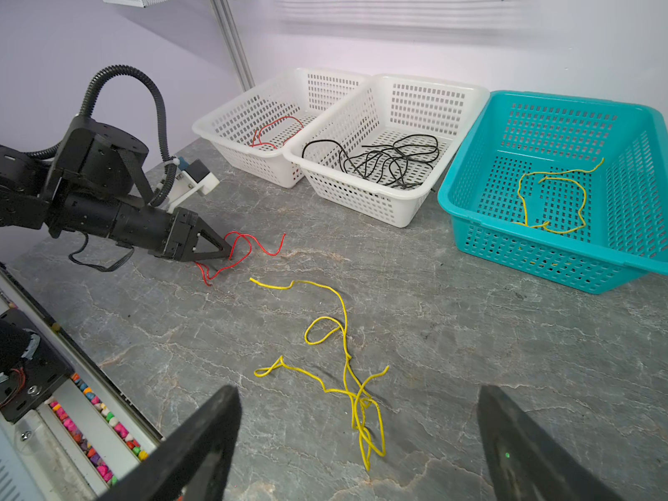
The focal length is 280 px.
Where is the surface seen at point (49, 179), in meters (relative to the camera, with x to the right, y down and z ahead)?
(-0.301, -0.072, 0.325)

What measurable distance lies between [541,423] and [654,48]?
1.838 feet

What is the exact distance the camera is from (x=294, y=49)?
76.5cm

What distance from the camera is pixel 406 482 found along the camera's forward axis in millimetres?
275

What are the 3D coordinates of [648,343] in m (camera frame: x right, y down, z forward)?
(0.369, 0.103, 0.301)

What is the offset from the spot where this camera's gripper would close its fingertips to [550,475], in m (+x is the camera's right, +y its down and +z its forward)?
(0.038, -0.003, -0.040)

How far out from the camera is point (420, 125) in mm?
617

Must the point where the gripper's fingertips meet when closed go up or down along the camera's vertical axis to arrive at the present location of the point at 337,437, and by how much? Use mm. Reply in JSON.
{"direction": "down", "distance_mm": 141}

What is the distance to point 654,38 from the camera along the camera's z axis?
38.3 centimetres

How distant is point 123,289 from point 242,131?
0.397 metres

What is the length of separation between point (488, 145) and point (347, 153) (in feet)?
0.935

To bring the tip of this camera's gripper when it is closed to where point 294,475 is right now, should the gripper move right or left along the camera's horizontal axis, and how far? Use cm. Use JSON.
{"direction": "left", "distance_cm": 4.6}

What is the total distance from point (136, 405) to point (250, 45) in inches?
34.89

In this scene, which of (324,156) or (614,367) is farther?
(324,156)

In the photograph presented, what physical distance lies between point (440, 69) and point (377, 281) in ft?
1.567

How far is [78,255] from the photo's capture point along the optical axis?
574mm

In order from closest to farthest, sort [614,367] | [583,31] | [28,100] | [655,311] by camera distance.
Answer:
[614,367]
[655,311]
[583,31]
[28,100]

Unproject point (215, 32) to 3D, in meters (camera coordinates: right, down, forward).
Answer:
(-0.334, -0.582, 0.810)

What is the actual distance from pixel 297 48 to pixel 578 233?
768 millimetres

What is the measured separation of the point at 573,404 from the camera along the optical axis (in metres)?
0.283

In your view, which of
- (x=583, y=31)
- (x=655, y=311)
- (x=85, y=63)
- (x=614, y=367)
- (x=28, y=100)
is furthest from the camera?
(x=85, y=63)

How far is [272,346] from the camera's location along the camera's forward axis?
387 mm

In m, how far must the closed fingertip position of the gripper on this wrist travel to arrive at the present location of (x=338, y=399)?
0.262

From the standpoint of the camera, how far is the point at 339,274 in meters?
0.439

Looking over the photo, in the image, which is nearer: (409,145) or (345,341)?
(345,341)

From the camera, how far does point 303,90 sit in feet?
2.504

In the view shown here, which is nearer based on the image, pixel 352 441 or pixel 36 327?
pixel 352 441
